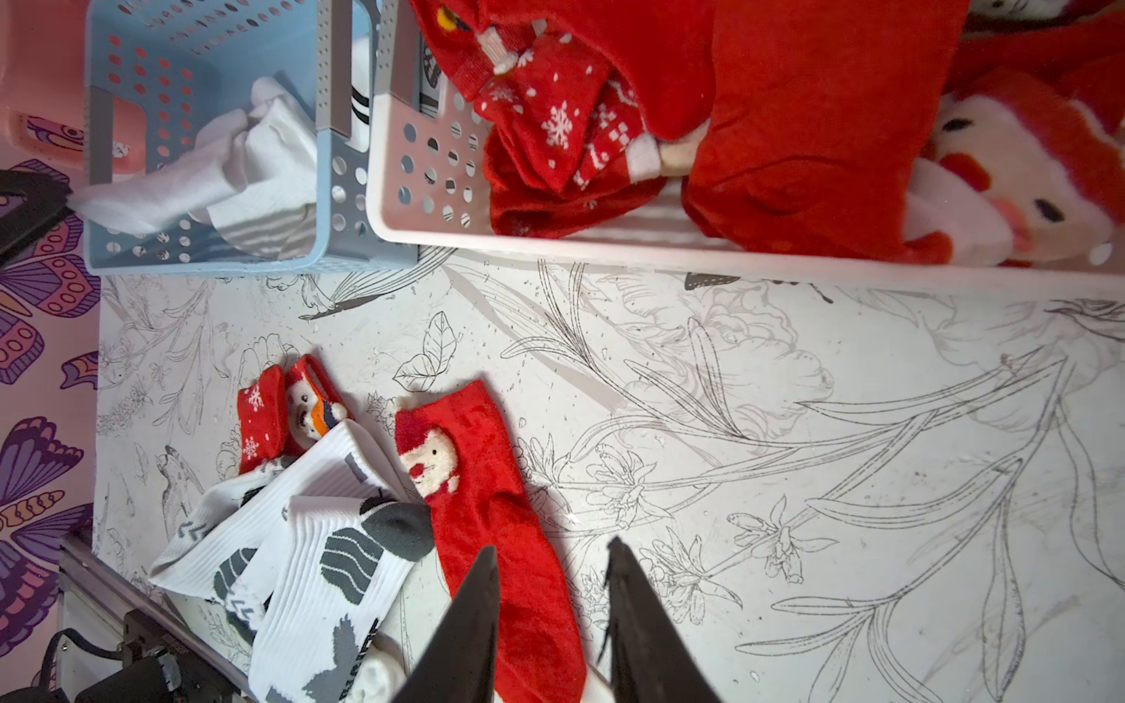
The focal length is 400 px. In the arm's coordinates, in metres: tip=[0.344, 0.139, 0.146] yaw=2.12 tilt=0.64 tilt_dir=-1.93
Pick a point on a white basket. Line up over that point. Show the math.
White basket: at (428, 186)
Spot straight below the gripper: (657, 448)
Gap right in the picture ≈ -0.111 m
Gap up in the picture ≈ 0.133 m
Picture right, in the arm's axes = (cos(yaw), sin(yaw)) = (cos(2.12), sin(2.12)) = (-0.522, 0.853)
Picture up, in the arm's axes = (-sin(yaw), cos(yaw)) = (-0.853, -0.522)
Move = gap right × picture right + gap up × picture up = -0.111 × (-0.522, 0.853) + 0.133 × (-0.853, -0.522) = (-0.056, -0.164) m
New position = tip + move = (0.344, 0.139) + (-0.056, -0.164) = (0.288, -0.025) m
Length of the move = √((-0.056)² + (-0.164)²) = 0.173 m
Lined up before moving (within 0.02 m)? 0.173 ≥ 0.02, so no
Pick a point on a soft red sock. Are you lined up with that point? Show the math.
Soft red sock: at (263, 413)
Spot straight below the gripper: (657, 448)
Gap right in the picture ≈ -0.314 m
Gap up in the picture ≈ 0.001 m
Picture right, in the arm's axes = (cos(yaw), sin(yaw)) = (cos(2.12), sin(2.12)) = (-0.522, 0.853)
Picture up, in the arm's axes = (-sin(yaw), cos(yaw)) = (-0.853, -0.522)
Move = gap right × picture right + gap up × picture up = -0.314 × (-0.522, 0.853) + 0.001 × (-0.853, -0.522) = (0.163, -0.268) m
New position = tip + move = (0.344, 0.139) + (0.163, -0.268) = (0.507, -0.129) m
Length of the move = √(0.163² + (-0.268)²) = 0.314 m
Lined up (within 0.02 m)? 0.314 ≥ 0.02, so no
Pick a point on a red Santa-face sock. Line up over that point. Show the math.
Red Santa-face sock: at (454, 445)
Spot straight below the gripper: (657, 448)
Gap right in the picture ≈ -0.136 m
Gap up in the picture ≈ -0.010 m
Picture right, in the arm's axes = (cos(yaw), sin(yaw)) = (cos(2.12), sin(2.12)) = (-0.522, 0.853)
Picture up, in the arm's axes = (-sin(yaw), cos(yaw)) = (-0.853, -0.522)
Move = gap right × picture right + gap up × picture up = -0.136 × (-0.522, 0.853) + (-0.010) × (-0.853, -0.522) = (0.080, -0.111) m
New position = tip + move = (0.344, 0.139) + (0.080, -0.111) = (0.424, 0.028) m
Length of the move = √(0.080² + (-0.111)²) = 0.137 m
Lined up before moving (within 0.02 m)? 0.137 ≥ 0.02, so no
